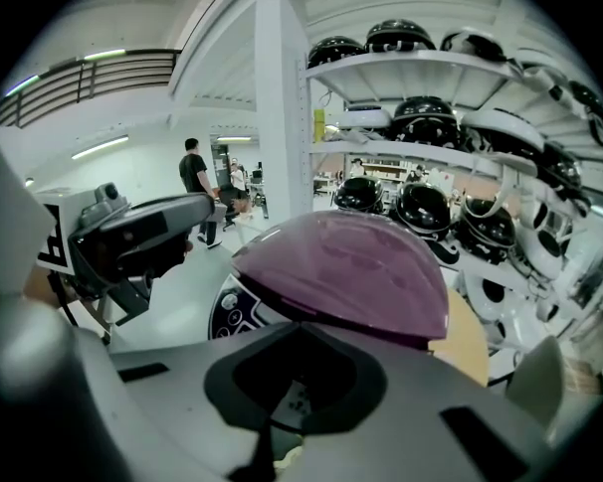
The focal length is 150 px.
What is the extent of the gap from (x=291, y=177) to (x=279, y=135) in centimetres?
22.8

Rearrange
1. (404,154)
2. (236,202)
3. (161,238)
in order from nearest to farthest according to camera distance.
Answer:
(161,238) < (404,154) < (236,202)

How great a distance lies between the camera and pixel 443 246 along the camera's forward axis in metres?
0.48

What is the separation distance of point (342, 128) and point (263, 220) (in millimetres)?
1292

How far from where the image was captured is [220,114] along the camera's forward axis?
269.7 centimetres

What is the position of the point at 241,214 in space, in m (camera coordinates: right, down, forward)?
(-0.735, -0.332, 1.763)

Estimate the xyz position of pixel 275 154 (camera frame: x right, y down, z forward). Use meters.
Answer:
(-0.143, -0.472, 0.754)

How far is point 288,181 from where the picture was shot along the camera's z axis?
78.1 cm

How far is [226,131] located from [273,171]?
4.64 m

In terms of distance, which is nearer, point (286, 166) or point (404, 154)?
point (404, 154)

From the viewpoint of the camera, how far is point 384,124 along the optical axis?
52.9 cm

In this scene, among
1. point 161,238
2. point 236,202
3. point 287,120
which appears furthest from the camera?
point 236,202

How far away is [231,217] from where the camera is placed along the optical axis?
3.39m

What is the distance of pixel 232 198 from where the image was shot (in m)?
3.47

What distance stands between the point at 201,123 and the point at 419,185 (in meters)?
4.43

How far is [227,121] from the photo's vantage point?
328.7 cm

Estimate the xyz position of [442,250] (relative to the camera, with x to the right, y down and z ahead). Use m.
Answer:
(0.570, 0.036, 0.477)

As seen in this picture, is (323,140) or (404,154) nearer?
(404,154)

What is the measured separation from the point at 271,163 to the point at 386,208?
2.543 feet

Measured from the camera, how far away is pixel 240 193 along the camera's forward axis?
366.3cm

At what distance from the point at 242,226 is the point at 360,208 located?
137.7 cm

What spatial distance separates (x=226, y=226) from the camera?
3.43 meters

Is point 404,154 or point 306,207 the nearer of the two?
point 404,154
